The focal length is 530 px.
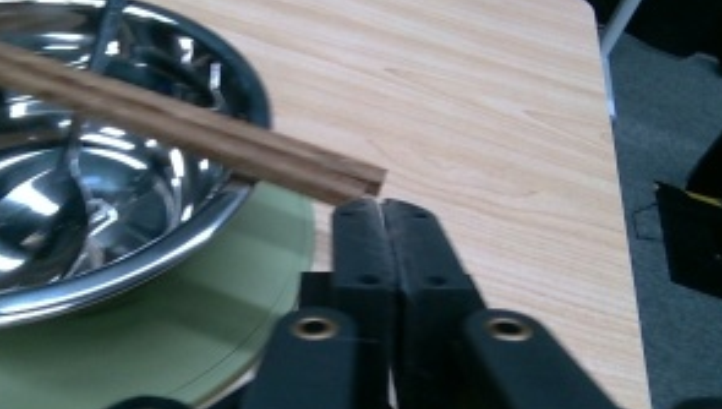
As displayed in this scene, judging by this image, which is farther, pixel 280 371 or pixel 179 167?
pixel 179 167

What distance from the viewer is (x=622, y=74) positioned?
173.5 cm

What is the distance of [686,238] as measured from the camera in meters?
1.214

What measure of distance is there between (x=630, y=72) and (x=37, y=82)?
1908mm

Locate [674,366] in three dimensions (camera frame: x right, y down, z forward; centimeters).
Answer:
(58.3, 30.2, 100.3)

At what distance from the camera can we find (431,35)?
12.67 inches

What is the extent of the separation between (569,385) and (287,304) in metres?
0.119

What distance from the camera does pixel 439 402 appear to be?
0.079 meters

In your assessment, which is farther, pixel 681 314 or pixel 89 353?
pixel 681 314

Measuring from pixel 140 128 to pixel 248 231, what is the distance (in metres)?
0.060

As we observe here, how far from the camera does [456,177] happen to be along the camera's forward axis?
23.6 centimetres

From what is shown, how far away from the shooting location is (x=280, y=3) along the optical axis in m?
0.316

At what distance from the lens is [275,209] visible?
0.644 ft

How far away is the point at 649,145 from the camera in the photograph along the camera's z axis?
1.481 m

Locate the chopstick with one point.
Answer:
[356, 180]

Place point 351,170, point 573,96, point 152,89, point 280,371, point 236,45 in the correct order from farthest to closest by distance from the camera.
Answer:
point 573,96
point 236,45
point 152,89
point 351,170
point 280,371

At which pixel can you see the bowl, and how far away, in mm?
[1, 180], 168 mm

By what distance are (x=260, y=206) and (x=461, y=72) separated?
0.511ft

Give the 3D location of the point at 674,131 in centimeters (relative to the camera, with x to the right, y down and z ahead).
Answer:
(88.7, -20.6, 155.9)
